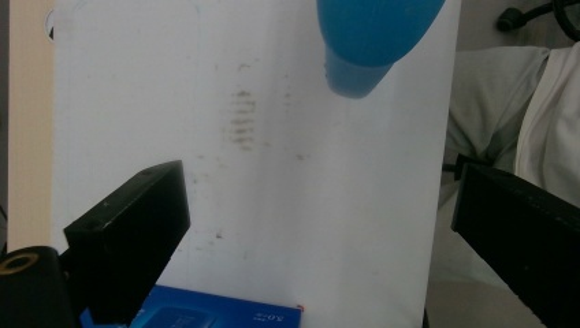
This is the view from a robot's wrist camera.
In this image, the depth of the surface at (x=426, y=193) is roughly 34.1 centimeters.
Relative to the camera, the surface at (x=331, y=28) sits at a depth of 12.3 centimeters.
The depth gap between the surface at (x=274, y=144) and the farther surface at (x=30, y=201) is 7.8 centimeters.
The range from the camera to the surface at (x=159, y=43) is 37.1 centimeters.
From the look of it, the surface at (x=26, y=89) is 42.4 centimeters from the camera.
